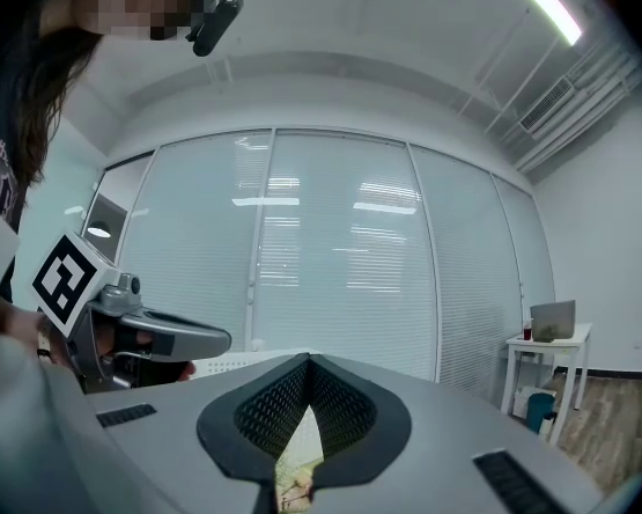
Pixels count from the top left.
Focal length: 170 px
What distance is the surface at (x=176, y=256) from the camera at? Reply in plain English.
Roughly 85.5 cm.
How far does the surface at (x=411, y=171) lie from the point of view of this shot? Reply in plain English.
Roughly 118.5 cm.
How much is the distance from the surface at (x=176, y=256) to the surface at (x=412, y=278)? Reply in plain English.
141.6 cm or so.
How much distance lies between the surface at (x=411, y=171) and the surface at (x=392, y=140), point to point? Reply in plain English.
About 32.6 cm, straight-line.
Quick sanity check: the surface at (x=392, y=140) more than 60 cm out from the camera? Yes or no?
yes
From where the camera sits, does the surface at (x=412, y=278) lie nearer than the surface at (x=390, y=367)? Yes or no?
no
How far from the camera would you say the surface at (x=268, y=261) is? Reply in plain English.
Looks like 90.9 cm.
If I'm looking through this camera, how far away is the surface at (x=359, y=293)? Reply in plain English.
91.6 cm, roughly.
